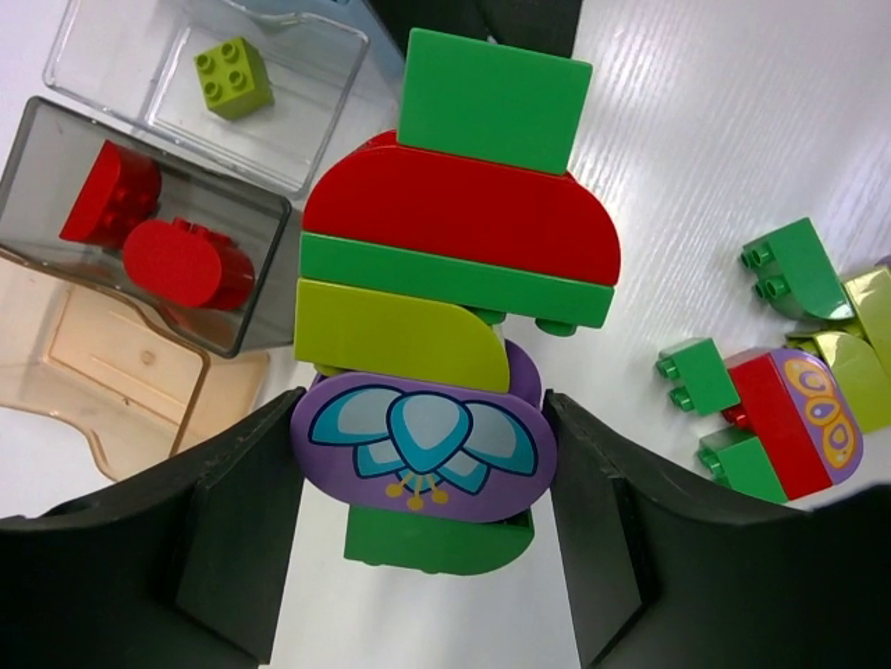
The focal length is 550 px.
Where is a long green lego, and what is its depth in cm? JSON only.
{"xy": [483, 101], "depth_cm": 10.0}
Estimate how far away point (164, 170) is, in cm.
33.3
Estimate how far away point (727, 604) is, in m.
0.056
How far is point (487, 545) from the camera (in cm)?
13.3
